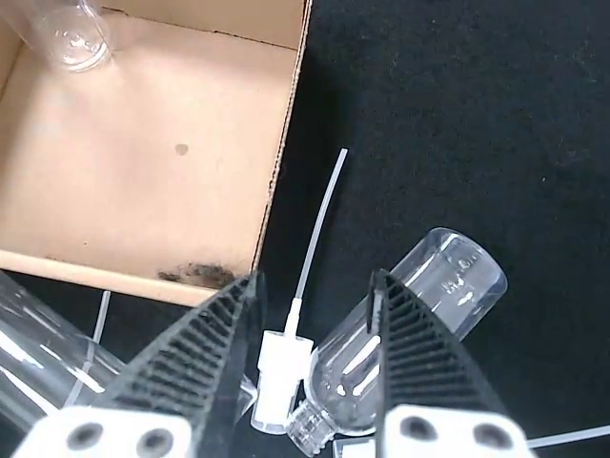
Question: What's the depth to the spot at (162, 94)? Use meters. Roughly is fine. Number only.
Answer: 0.23

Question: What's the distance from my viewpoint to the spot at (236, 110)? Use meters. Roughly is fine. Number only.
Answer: 0.22

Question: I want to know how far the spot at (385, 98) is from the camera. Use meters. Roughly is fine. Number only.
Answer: 0.23

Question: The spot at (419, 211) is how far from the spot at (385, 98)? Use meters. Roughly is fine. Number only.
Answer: 0.06

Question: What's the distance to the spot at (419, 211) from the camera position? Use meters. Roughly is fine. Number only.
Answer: 0.22

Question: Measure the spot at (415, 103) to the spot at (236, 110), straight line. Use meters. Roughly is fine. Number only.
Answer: 0.09

